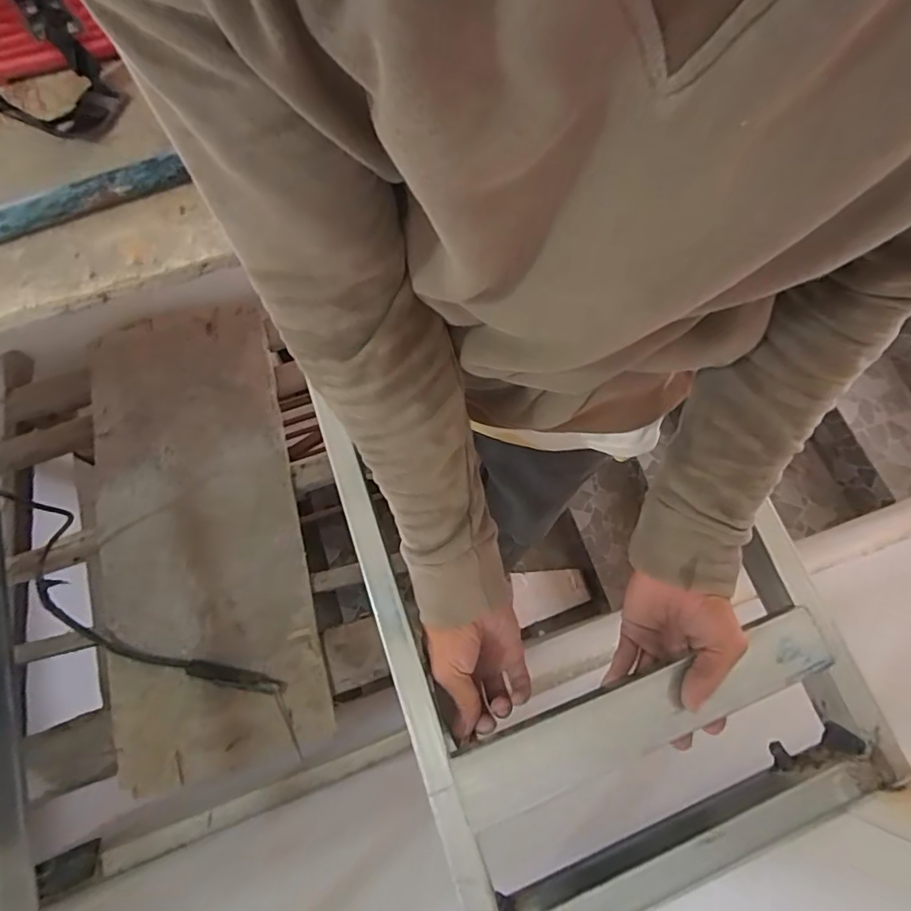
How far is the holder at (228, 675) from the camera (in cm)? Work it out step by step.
Edge pixels: (186, 667), (283, 688)
Real span ≈ 21.1 cm
Span in pixels = sqrt((283 - 186)^2 + (688 - 667)^2) = 99 px
Focal length ≈ 530 px
Distance = focal length * real span / span in pixels = 530 * 21.1 / 99 = 113.0 cm
